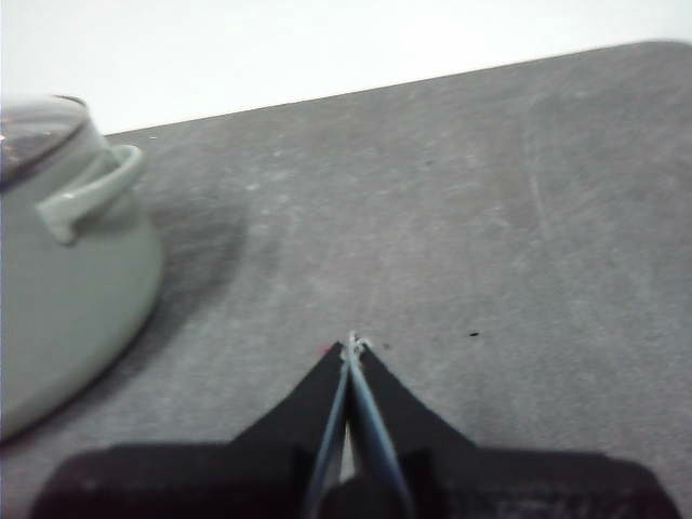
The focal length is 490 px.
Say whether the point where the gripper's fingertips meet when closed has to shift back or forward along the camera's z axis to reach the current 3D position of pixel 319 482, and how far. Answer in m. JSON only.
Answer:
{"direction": "back", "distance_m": 0.053}

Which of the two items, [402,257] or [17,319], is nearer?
[17,319]

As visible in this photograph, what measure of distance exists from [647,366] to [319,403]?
0.223 metres

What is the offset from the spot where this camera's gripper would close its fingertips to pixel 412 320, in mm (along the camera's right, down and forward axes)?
(37, 14, 175)

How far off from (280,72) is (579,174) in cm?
45.9

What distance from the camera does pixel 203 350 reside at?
32.0 centimetres

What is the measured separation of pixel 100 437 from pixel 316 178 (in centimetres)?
30.9

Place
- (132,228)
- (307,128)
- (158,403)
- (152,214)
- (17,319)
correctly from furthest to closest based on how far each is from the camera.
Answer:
1. (307,128)
2. (152,214)
3. (132,228)
4. (158,403)
5. (17,319)

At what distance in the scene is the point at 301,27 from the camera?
2.191ft

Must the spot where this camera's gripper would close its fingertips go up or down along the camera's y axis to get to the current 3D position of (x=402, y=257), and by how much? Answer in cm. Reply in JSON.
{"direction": "up", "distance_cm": 2.6}

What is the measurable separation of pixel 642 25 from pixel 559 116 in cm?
26.2

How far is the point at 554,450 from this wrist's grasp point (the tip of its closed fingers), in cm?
14.2

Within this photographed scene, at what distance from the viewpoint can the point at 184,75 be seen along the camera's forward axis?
2.340 ft

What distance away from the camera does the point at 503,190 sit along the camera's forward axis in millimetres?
416

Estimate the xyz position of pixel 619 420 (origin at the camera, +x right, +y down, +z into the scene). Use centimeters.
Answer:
(12.4, 7.6, 22.9)

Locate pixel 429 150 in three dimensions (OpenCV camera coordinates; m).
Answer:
(0.078, -0.112, 0.509)

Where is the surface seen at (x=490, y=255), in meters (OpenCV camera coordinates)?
(0.096, -0.002, 0.347)

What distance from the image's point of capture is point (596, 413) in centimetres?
23.4

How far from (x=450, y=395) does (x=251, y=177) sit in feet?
1.176

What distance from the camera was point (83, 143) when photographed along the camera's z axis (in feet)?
0.944

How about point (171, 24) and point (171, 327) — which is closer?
point (171, 327)

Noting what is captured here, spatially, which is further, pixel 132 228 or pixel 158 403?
pixel 132 228

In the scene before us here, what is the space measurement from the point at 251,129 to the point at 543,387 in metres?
0.540

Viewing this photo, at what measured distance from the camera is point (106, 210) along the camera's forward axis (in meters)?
0.287

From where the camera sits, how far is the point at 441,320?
304 mm

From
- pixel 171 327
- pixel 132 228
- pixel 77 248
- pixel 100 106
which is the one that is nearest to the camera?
pixel 77 248

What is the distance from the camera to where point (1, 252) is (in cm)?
23.8
